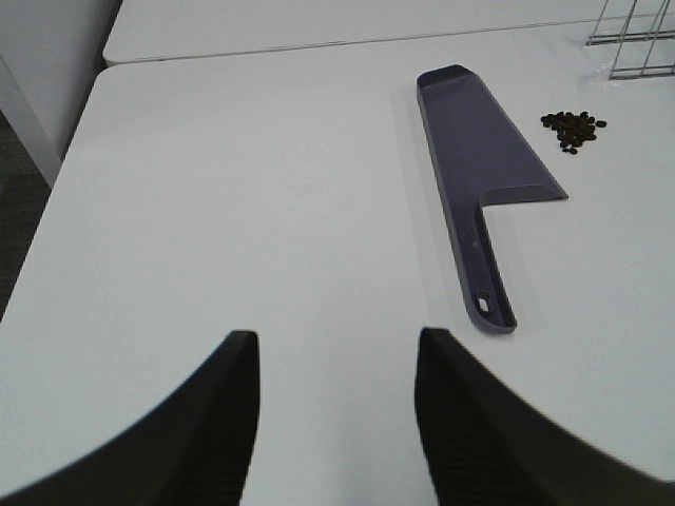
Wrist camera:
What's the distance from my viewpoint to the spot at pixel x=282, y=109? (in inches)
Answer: Close to 24.1 inches.
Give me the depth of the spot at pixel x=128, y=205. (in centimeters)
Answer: Looks like 51.9 centimeters.
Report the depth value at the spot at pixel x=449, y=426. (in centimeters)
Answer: About 9.4 centimeters from the camera.
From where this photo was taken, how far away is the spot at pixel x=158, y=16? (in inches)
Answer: The camera is 30.5 inches from the spot at pixel x=158, y=16.
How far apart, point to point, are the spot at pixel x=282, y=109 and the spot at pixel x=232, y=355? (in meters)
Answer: About 0.539 meters, straight-line.
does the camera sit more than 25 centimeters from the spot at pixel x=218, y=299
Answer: yes
